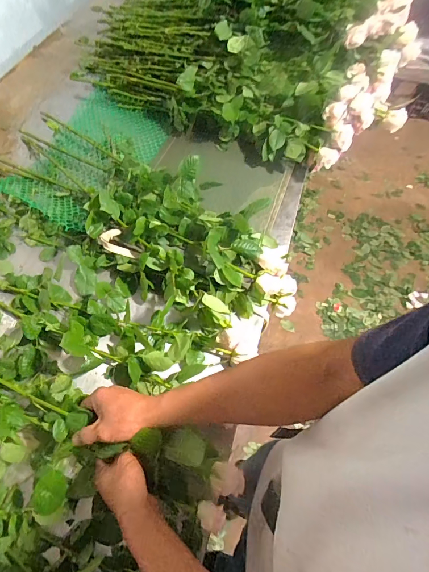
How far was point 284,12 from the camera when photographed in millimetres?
888

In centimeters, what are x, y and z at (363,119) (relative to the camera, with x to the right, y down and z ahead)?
(34.2, -40.1, 89.7)

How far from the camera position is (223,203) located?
33.53 inches

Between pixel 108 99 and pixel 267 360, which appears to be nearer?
pixel 267 360

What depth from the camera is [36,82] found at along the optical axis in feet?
3.165

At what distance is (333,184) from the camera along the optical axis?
1.947m

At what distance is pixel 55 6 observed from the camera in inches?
49.57

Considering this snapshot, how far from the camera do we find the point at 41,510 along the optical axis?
0.431 meters

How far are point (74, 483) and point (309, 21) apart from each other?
1077 mm

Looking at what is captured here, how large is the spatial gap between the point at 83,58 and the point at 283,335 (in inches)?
49.14

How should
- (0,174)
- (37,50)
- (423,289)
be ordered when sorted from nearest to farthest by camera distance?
(0,174), (37,50), (423,289)

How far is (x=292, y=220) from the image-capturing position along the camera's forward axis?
2.816 feet

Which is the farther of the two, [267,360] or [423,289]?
[423,289]

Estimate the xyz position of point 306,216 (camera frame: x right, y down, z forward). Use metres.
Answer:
(0.428, -0.344, 1.798)

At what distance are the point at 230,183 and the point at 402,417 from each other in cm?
66.0

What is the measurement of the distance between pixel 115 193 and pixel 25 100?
0.530m

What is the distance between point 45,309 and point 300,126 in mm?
718

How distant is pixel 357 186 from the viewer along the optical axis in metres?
1.955

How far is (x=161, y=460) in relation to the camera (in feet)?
1.496

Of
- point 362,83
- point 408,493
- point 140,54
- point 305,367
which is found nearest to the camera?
point 408,493

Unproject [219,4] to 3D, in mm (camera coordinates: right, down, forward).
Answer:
(3, -761, 934)

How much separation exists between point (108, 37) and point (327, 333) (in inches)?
52.50

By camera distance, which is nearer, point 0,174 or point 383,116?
point 0,174
